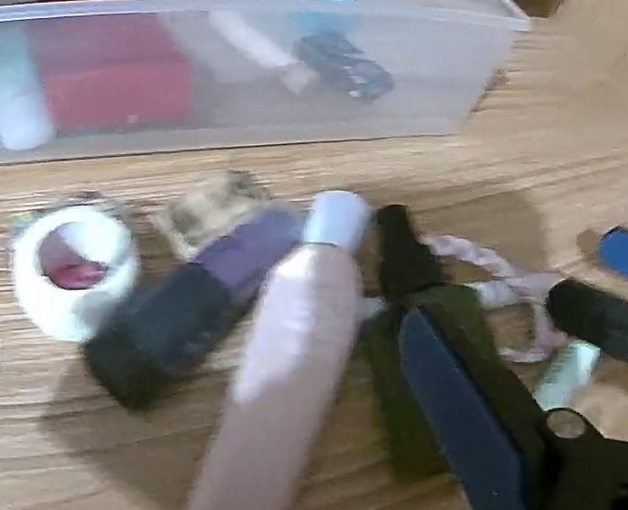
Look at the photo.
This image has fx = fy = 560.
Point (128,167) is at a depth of 21 cm.
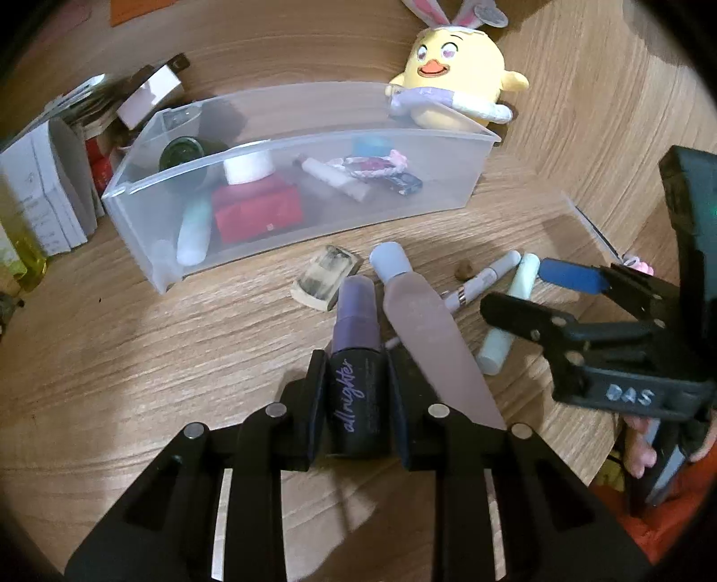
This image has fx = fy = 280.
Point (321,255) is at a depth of 16 cm.
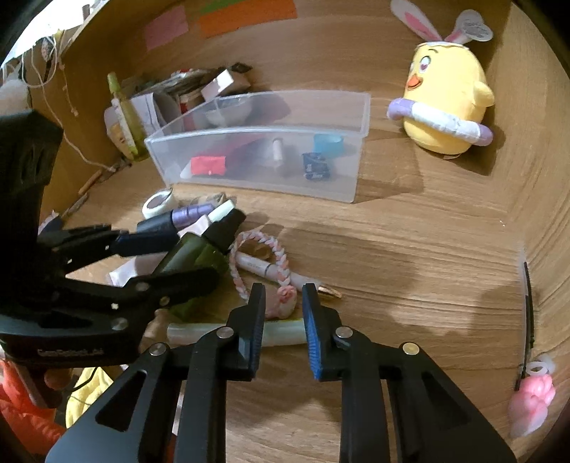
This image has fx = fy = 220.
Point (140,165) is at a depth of 37 cm.
